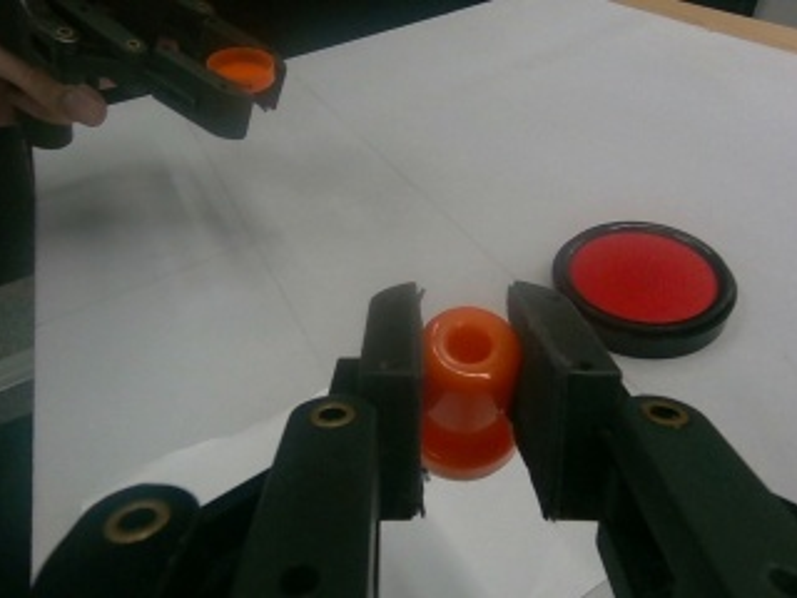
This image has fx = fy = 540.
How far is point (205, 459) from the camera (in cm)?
18.8
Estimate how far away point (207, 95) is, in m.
0.21
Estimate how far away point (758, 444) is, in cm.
17.2
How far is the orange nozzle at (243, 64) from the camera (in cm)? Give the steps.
True size ≈ 2.7 cm
Edge pixels: (216, 51), (272, 79)
Size in the image = sqrt((272 - 216)^2 + (79 - 51)^2) = 63 px
Depth = focal length * true size / size in the image = 540 * 2.7 / 63 = 23.1 cm
